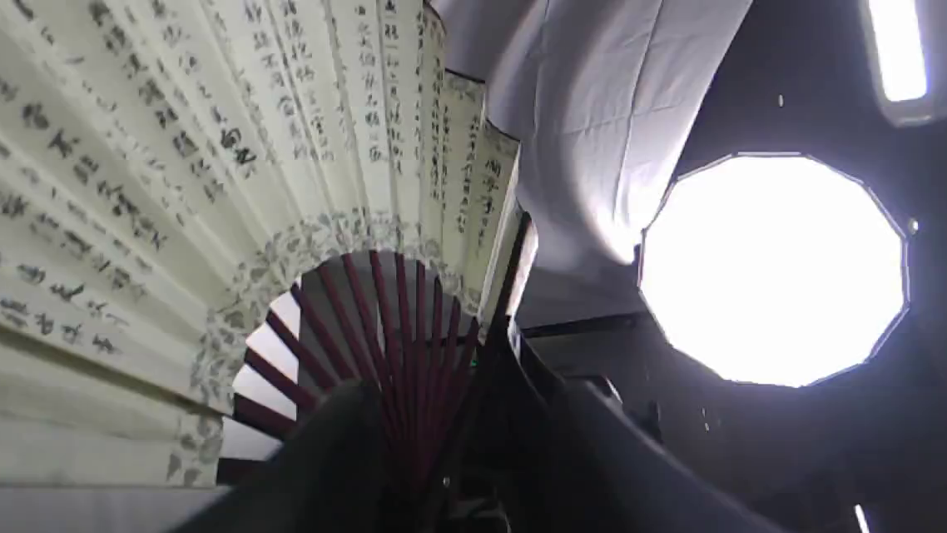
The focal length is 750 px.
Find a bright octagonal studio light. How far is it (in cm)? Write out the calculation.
Location: (774, 281)
Edge pixels: (773, 155), (773, 384)
Span in pixels = 384 - 155 = 229 px
Real span ≈ 81.6 cm
Depth = focal length × real span / span in pixels = 750 × 81.6 / 229 = 267.2 cm
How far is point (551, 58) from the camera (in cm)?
180.4
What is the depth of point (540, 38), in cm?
173.6
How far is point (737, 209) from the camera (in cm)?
272.6
